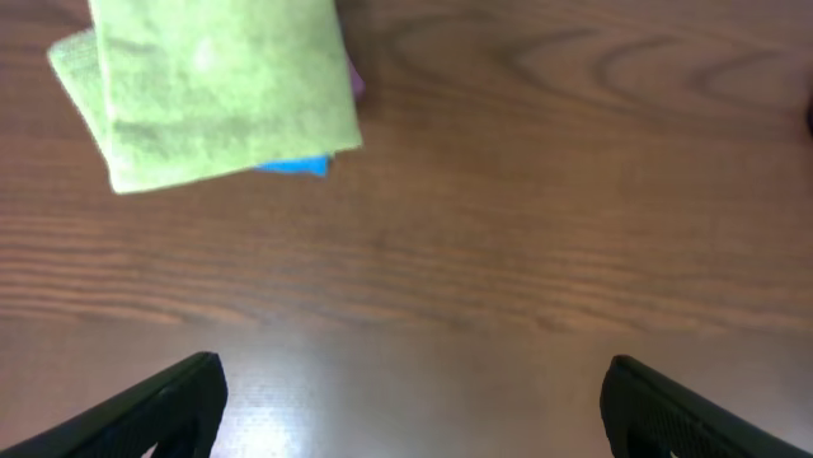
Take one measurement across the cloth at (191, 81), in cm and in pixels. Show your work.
Physical size ≈ 14.8 cm
Endpoints: (103, 98), (343, 53)
Apparent size = √((343 - 103)² + (98 - 53)²) = 244 px
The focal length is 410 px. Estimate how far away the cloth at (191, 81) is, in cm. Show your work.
Distance = focal length · physical size / apparent size = 410 · 14.8 / 244 = 24.9 cm
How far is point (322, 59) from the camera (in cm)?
26.5
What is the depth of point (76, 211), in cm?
32.8
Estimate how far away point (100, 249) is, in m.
0.329
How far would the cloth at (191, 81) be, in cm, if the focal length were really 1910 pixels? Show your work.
Distance = focal length · physical size / apparent size = 1910 · 14.8 / 244 = 115.9 cm
